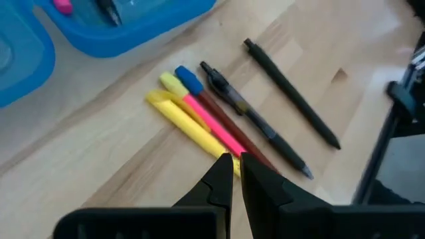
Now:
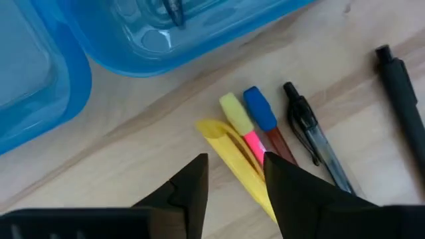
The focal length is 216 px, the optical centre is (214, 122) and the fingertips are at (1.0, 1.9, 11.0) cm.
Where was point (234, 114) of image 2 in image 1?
[172, 83]
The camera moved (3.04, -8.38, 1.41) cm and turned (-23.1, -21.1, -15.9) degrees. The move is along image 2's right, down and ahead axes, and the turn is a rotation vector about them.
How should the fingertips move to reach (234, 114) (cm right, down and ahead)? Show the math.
Match in image 1: (172, 83)
Lens distortion: small
With the camera's turn undone = (172, 83) rotated by (23.1, 21.1, 15.9) degrees = (281, -21)
Shift in y = -21 - 114 = -135 px
Pixels from centre = -21 - 122 = -143 px
Depth = (focal length * move down - pixels from centre * move ahead) / shift = (216 * (-8.38) - (-143) * 1.41) / (-135) = (-1810.08 - (-201.63)) / (-135) = -1608.45 / (-135) = 11.9 cm
Right of the camera = (x - centre x) * depth / focal length = (234 - 214) * 11.9 / 216 = 1.1 cm
Down from the camera = (y - centre y) * depth / focal length = (114 - 122) * 11.9 / 216 = -0.4 cm
From the fingertips = (right, down, depth) - fingertips = (1.1, -0.4, 11.9) - (1.0, 1.9, 11.0) = (0.1, -2.3, 0.9) cm
Would closing now pinch that exact spot? no
